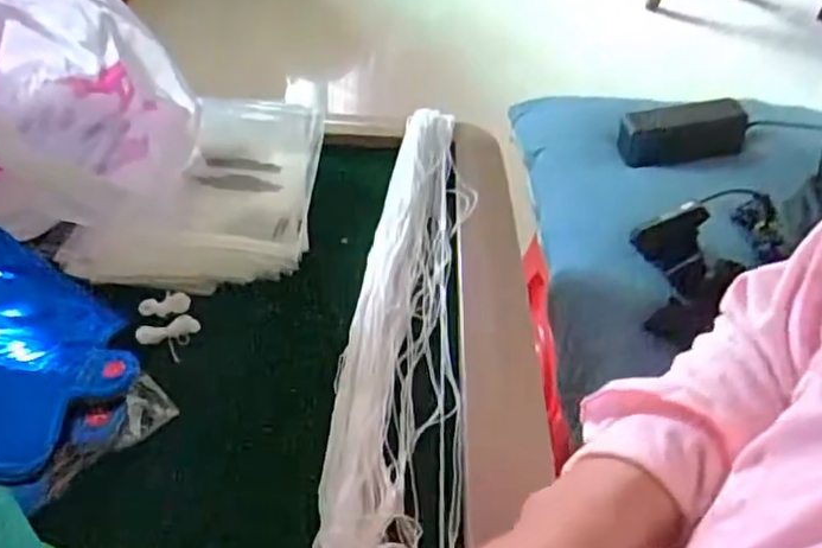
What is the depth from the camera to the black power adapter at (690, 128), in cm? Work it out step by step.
Edges: (616, 143), (749, 123)
Real size across the line of sight ≈ 15.6 cm
Size in the image = √((749 - 616)² + (143 - 123)²) = 134 px
Focal length ≈ 720 px
Depth = focal length × real size / size in the image = 720 × 15.6 / 134 = 83.8 cm
